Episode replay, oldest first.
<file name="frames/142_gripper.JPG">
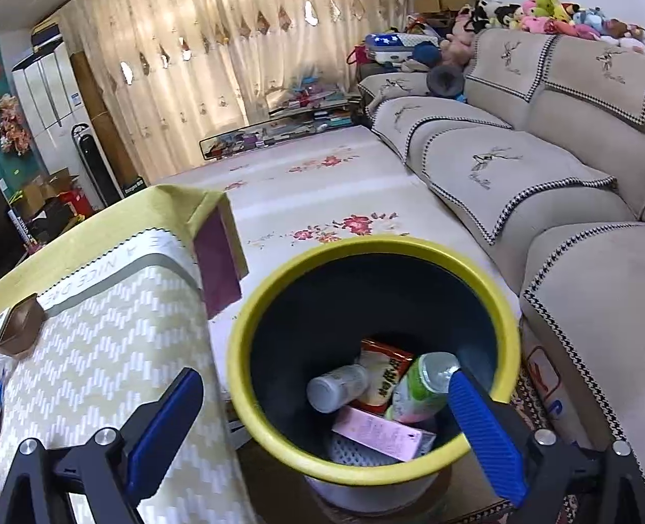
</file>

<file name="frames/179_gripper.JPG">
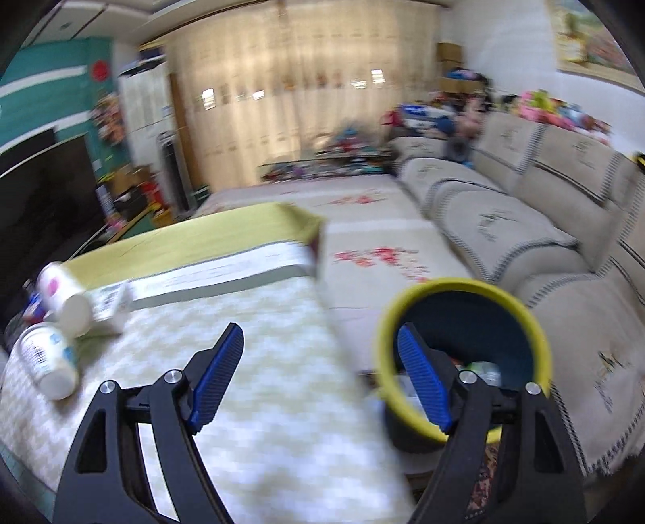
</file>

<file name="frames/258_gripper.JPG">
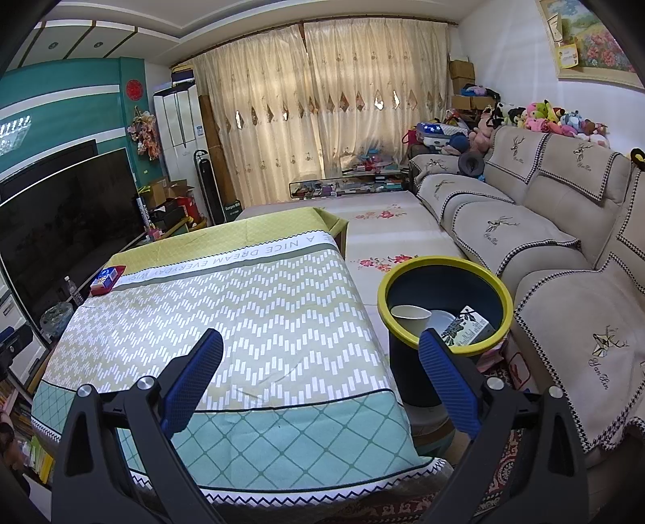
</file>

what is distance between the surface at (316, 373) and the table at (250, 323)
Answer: approx. 118 mm
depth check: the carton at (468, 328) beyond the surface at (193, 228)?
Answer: no
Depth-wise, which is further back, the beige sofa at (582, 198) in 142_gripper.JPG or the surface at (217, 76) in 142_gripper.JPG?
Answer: the surface at (217, 76) in 142_gripper.JPG
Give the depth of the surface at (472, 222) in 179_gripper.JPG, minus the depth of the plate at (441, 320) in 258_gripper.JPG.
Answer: 503 mm
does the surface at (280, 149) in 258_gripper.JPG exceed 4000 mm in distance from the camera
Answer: no
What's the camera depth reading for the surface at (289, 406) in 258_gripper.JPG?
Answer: approx. 200 mm
